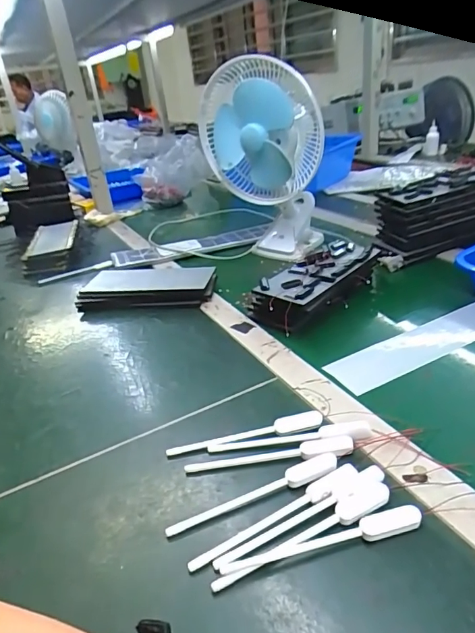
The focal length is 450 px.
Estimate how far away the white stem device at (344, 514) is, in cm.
31.6
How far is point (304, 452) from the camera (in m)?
0.380
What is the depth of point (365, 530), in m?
0.308
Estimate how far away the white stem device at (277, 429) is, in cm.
41.5
